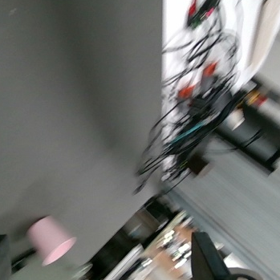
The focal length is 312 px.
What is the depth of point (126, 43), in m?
0.53
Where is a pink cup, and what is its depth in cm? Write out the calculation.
Pixel: (52, 237)
Endpoints: (32, 225), (63, 255)
Apparent size = sqrt((63 - 32)**2 + (255 - 225)**2) = 43 px
Physical size ~ 10.1 cm
Depth = focal length * physical size / apparent size = 312 * 10.1 / 43 = 73.3 cm
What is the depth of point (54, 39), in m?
0.41
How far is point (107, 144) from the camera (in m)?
0.73
